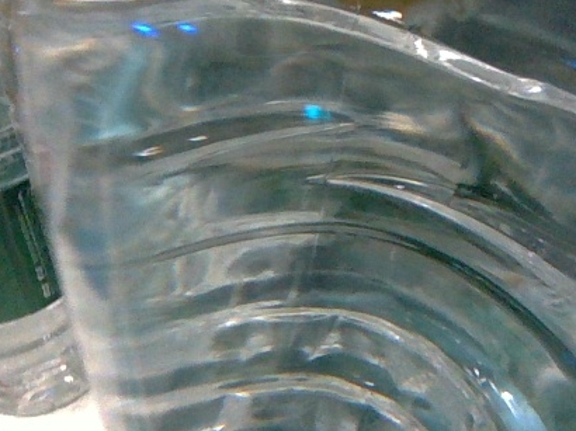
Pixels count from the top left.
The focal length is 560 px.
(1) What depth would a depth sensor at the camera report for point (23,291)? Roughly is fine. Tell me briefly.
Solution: I'd say 0.20 metres.
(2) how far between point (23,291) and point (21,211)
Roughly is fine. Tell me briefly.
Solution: 0.03 metres
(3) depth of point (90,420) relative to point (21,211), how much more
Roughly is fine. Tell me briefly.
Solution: Approximately 0.06 metres.
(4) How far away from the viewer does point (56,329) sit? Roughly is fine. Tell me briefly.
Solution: 0.21 metres from the camera.
